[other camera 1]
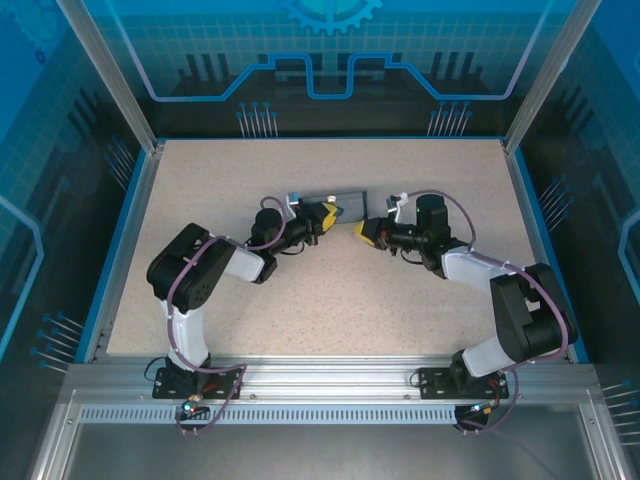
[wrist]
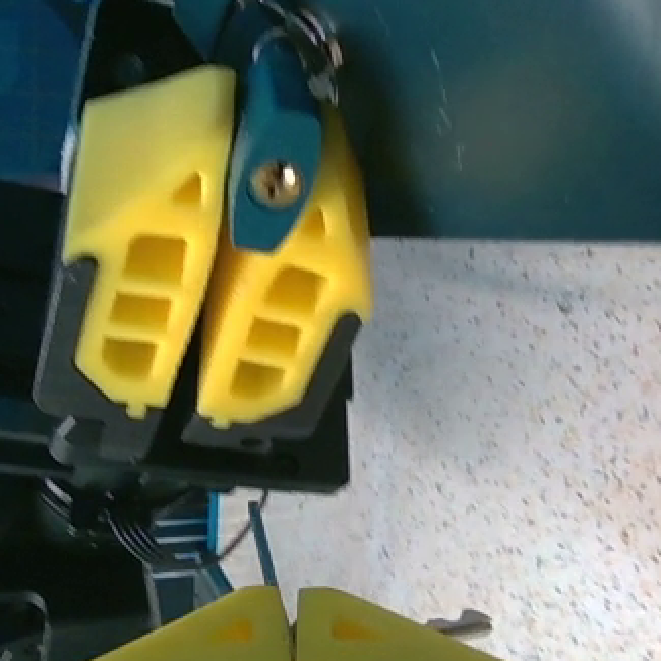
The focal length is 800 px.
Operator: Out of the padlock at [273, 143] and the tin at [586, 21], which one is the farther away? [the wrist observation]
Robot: The padlock.
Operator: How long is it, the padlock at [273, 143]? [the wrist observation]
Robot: 1.3 inches.
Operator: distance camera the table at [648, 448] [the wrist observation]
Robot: 9.4 inches.
